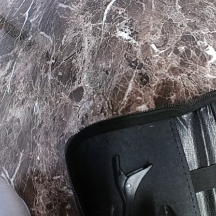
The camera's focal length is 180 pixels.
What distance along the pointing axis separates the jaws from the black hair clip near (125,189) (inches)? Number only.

1.4

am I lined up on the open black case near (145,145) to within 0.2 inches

no

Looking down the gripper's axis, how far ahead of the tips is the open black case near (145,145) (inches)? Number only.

2.1

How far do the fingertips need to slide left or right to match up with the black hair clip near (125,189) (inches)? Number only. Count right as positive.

-0.4

